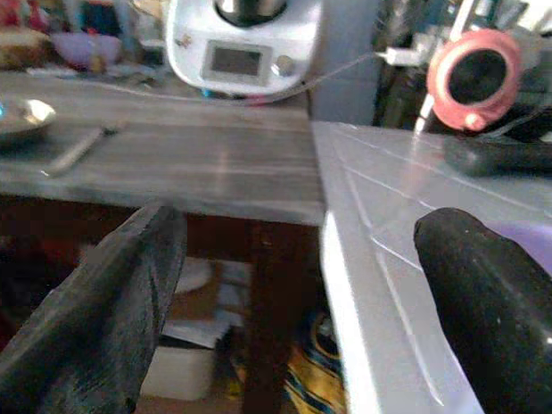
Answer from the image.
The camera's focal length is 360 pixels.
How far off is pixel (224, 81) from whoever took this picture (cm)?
roughly 68.7 cm
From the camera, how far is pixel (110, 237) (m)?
roughly 0.075 m
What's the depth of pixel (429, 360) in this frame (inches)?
roughly 8.1 in
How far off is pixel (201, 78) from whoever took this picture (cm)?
roughly 69.0 cm
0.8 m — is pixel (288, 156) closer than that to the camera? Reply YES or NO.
YES
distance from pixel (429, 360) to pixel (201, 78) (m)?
roughly 0.631 m
